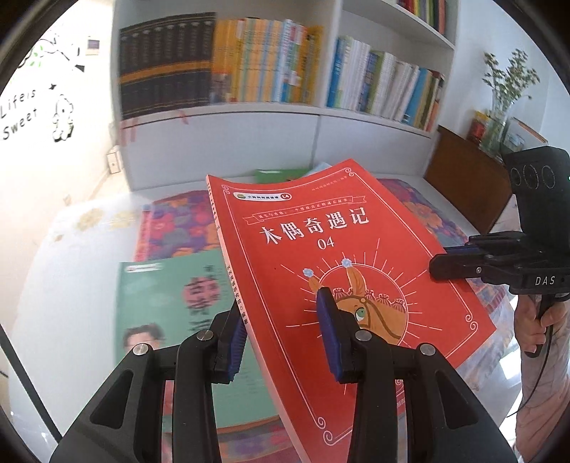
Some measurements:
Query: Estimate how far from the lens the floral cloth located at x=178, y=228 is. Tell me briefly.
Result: The distance between the lens and the floral cloth located at x=178, y=228 is 36.3 cm.
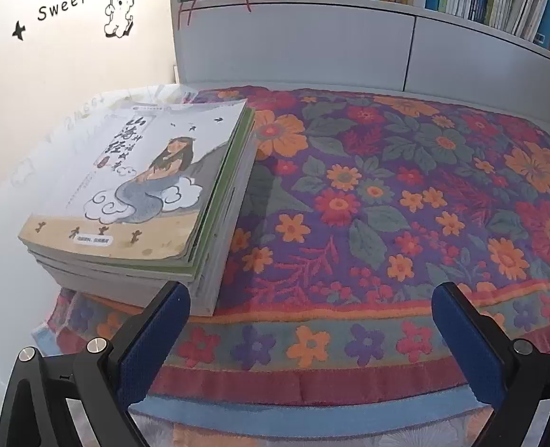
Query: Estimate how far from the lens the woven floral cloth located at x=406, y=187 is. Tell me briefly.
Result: The distance between the lens and the woven floral cloth located at x=406, y=187 is 29.5 cm.
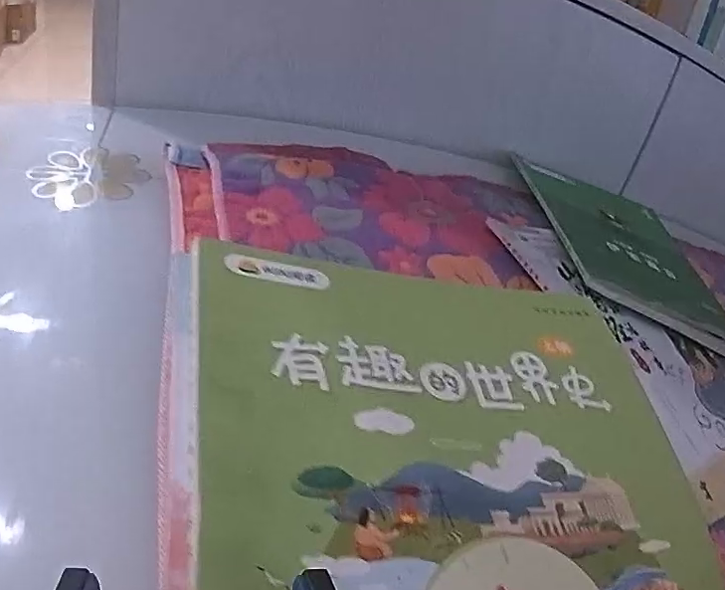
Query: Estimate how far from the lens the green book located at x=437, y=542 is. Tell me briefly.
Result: The distance between the lens and the green book located at x=437, y=542 is 14.7 cm.
